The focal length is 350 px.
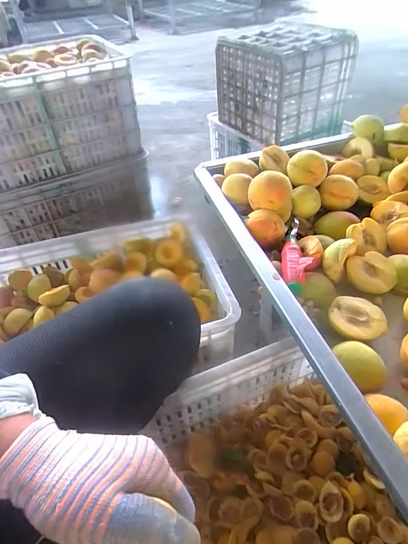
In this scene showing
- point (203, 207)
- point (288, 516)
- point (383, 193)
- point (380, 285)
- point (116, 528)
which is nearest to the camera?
point (116, 528)

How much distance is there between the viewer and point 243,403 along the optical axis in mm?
621

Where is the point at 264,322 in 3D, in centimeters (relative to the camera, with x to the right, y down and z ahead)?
(10.1, 8.4, 57.1)

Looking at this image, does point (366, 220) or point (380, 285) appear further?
point (366, 220)

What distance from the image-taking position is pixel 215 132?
1.349 metres

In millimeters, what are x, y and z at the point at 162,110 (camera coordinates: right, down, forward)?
(-278, -1065, 2286)

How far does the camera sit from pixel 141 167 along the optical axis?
1124 mm

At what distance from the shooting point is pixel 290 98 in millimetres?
1047

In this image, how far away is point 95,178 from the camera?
106.3 cm

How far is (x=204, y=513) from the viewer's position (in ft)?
1.746

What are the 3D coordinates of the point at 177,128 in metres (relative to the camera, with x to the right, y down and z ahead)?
(-0.159, -0.852, 2.048)

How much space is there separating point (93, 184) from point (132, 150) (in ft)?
0.545

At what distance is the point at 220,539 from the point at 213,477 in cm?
7.9

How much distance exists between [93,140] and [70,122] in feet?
0.244

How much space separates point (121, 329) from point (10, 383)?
146mm

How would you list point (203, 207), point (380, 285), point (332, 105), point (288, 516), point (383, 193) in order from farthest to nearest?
point (203, 207)
point (332, 105)
point (383, 193)
point (288, 516)
point (380, 285)

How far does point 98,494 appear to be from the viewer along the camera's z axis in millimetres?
196

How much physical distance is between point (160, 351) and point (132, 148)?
861 millimetres

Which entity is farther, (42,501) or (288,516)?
(288,516)

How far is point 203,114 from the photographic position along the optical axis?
2157mm

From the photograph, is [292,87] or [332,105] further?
[332,105]

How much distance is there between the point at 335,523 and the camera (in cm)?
46.2

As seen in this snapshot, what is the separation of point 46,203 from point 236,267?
0.612m
